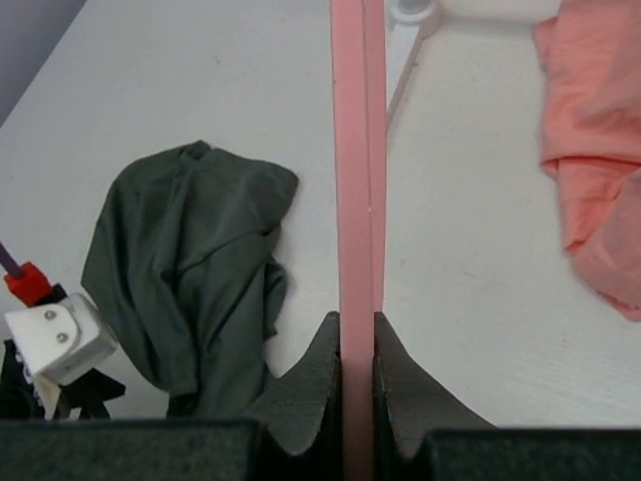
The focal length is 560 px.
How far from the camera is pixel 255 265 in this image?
52.8 cm

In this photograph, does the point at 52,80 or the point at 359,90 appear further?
the point at 52,80

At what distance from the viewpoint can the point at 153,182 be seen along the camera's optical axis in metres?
0.64

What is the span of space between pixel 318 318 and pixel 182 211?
7.29 inches

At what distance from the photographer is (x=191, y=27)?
0.76m

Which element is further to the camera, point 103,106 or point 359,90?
point 103,106

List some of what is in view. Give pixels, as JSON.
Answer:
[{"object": "hanger", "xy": [354, 106]}]

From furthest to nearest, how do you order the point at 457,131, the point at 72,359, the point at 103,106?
1. the point at 103,106
2. the point at 457,131
3. the point at 72,359

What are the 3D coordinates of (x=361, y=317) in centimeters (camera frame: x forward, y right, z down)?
(11.0, 0.8, 1.5)

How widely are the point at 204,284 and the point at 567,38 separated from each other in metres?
0.42

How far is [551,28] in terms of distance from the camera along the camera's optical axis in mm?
543

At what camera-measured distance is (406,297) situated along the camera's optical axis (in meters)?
0.50

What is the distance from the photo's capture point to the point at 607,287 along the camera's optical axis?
0.42m

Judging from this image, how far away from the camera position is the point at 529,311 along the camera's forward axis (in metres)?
0.45

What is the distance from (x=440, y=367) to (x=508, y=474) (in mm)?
450

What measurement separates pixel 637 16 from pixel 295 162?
353 mm

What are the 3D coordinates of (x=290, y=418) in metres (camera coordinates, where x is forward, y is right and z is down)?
(0.080, -0.004, 0.026)

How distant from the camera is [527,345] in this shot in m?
0.44
